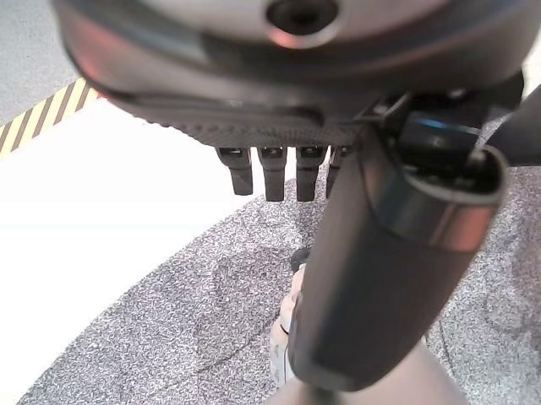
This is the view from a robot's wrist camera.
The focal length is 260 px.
Input: How far does the camera sit from pixel (x=234, y=213)?
(A) 237.6 cm
(B) 110.4 cm
(C) 23.8 cm
(D) 51.3 cm
Output: D
Input: please estimate depth for pixel (x=218, y=256)
(A) 50.4 cm
(B) 15.2 cm
(C) 22.7 cm
(D) 33.8 cm
Output: A
Input: How far from pixel (x=275, y=291) is pixel (x=214, y=352)?
(A) 3.6 cm
(B) 1.7 cm
(C) 16.0 cm
(D) 7.6 cm
Output: C
Input: From pixel (x=218, y=256), how far is pixel (x=292, y=385)?
(A) 22.0 cm
(B) 43.6 cm
Output: B
